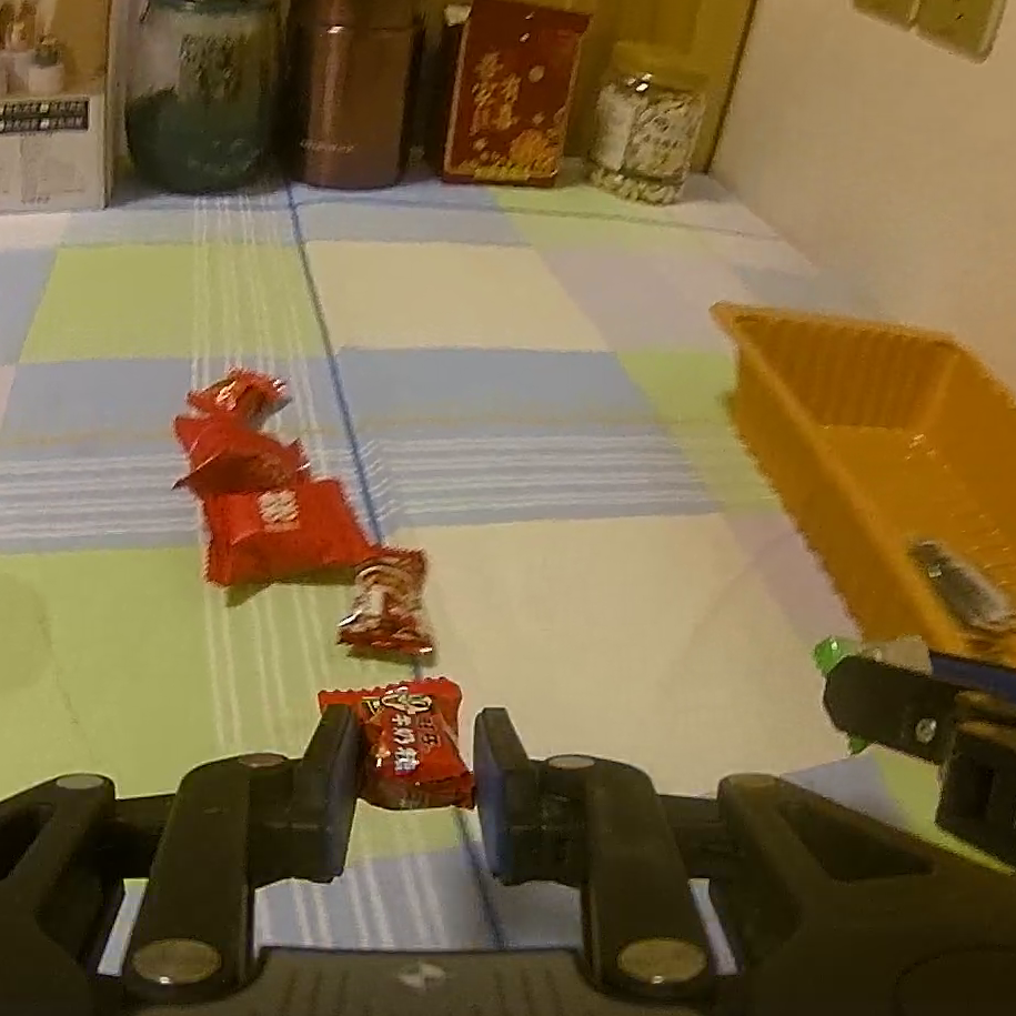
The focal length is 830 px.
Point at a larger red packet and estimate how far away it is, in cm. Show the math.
Position in the image: (282, 532)
Endpoints: (209, 543), (356, 520)
Size in the image = √((356 − 209)² + (543 − 520)²) = 149 px
True size ≈ 6.1 cm
Depth = focal length × true size ÷ size in the image = 830 × 6.1 ÷ 149 = 34.0 cm
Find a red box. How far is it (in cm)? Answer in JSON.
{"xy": [510, 93], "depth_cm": 62.1}
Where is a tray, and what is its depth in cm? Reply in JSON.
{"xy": [832, 399], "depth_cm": 46.3}
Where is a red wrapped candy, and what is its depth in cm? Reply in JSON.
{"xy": [415, 743], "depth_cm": 14.1}
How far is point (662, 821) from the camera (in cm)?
8.6
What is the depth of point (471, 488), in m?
0.393
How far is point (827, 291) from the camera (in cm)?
63.8
